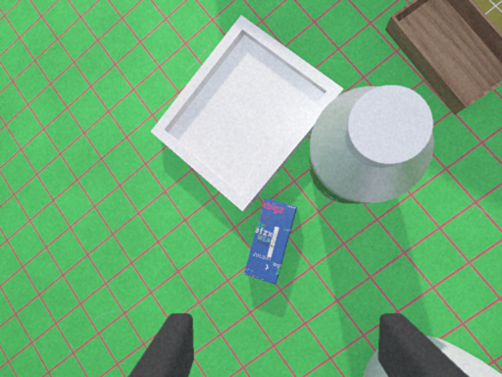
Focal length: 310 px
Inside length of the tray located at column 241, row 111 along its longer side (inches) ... 3.9 in
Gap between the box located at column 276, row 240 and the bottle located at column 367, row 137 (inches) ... 0.8 in
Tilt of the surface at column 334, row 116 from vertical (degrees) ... 34°
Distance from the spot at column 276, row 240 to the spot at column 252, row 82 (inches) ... 4.9 in
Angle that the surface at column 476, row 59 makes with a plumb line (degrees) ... 90°
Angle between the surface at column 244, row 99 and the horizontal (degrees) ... 0°
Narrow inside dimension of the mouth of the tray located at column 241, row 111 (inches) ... 3.3 in
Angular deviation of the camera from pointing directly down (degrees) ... 11°
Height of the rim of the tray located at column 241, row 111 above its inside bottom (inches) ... 0.3 in
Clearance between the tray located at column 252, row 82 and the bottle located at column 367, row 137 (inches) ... 0.4 in
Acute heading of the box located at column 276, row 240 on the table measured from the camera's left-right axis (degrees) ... 74°
